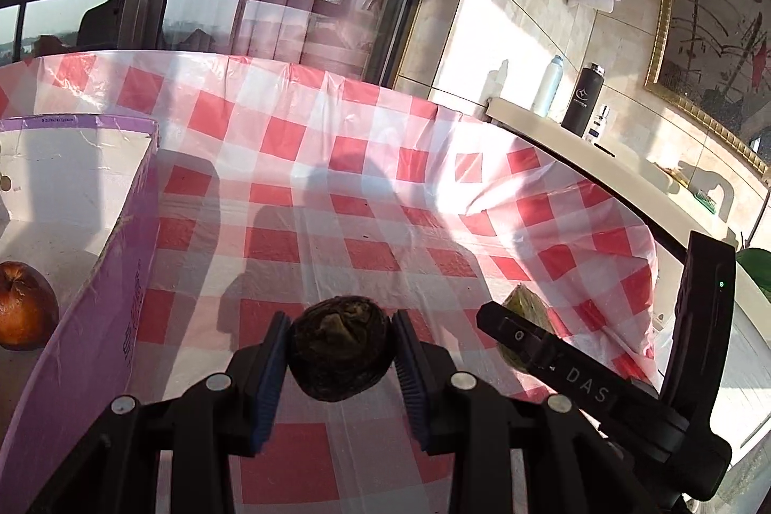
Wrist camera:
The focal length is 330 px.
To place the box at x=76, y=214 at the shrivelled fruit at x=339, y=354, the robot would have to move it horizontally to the right in the image.
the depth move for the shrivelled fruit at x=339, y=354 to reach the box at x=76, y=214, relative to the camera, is farther
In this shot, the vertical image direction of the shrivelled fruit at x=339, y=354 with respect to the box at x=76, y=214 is down.
